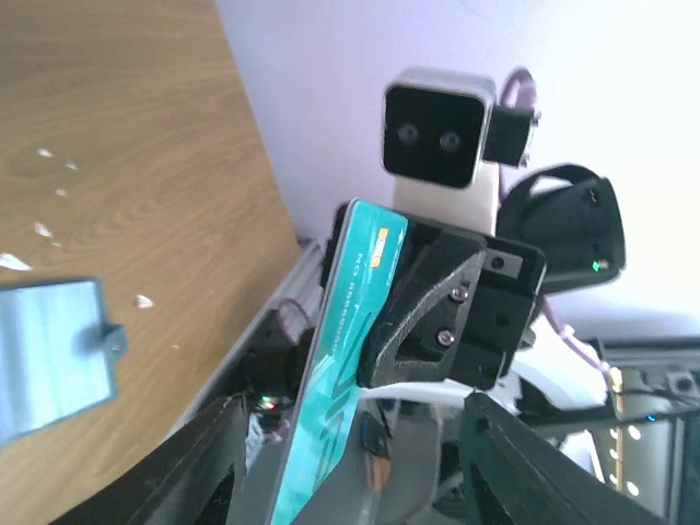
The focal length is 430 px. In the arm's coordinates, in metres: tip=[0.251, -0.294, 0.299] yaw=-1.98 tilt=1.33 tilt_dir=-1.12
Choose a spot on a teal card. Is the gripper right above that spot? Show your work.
Teal card: pixel (368, 254)
Where the gripper would land: (299, 422)
Gap right in the image ≈ 0.004 m
Gap up in the image ≈ 0.041 m
Image right, in the arm's axes = (cos(yaw), sin(yaw)) = (cos(-1.98), sin(-1.98)) = (-0.398, -0.917)
Image up, in the arm's axes = (-sin(yaw), cos(yaw)) = (0.917, -0.398)
Move = gap right × image right + gap up × image up = 0.004 × (-0.398, -0.917) + 0.041 × (0.917, -0.398) = (0.036, -0.020) m
New position = tip + move = (0.251, -0.294) + (0.036, -0.020) = (0.287, -0.314) m
Length of the move = √(0.036² + (-0.020)²) = 0.041 m
Lined up (within 0.02 m)? 0.041 ≥ 0.02, so no
